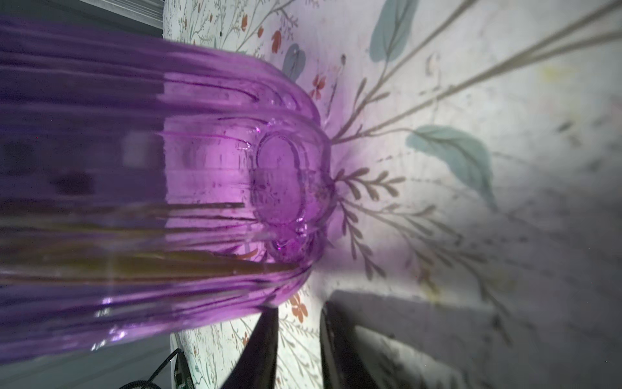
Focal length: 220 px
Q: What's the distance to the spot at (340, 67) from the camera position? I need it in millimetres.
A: 87 millimetres
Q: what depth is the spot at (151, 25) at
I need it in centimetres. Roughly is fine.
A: 58 centimetres
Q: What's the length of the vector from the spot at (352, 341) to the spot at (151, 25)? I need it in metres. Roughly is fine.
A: 0.80 metres
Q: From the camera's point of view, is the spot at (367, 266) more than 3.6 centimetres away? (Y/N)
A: Y
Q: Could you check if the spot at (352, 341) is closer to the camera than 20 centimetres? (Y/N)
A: Y
